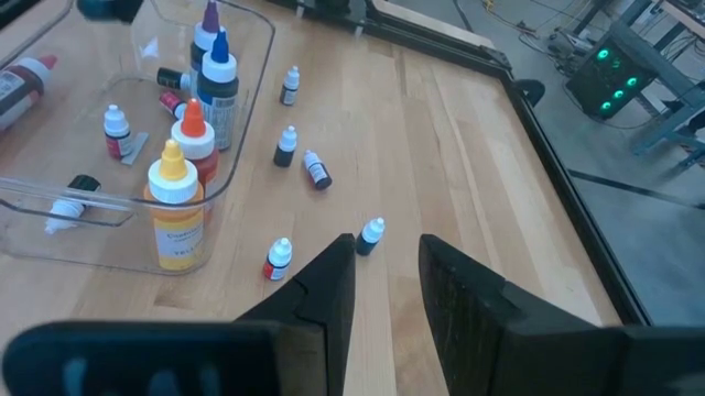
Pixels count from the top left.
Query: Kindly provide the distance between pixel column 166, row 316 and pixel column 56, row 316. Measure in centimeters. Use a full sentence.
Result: The distance separating pixel column 166, row 316 and pixel column 56, row 316 is roughly 6.4 cm.
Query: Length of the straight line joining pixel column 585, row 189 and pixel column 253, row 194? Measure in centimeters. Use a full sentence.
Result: The actual distance between pixel column 585, row 189 and pixel column 253, row 194 is close to 250.8 cm.
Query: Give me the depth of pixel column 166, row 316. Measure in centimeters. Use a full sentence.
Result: Pixel column 166, row 316 lies at roughly 25.0 cm from the camera.
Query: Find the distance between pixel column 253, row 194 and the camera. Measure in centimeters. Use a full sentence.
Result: From where the picture was taken, pixel column 253, row 194 is about 34.1 cm away.
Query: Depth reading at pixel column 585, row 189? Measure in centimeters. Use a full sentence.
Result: Looking through the camera, pixel column 585, row 189 is about 228.1 cm away.
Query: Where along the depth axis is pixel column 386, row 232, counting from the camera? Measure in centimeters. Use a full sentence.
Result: From the lens, pixel column 386, row 232 is about 36.7 cm away.
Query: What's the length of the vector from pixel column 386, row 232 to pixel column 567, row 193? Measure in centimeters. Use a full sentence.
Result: Measured point to point, pixel column 386, row 232 and pixel column 567, row 193 are 31.6 cm apart.
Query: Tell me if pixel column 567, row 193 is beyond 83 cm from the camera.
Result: No
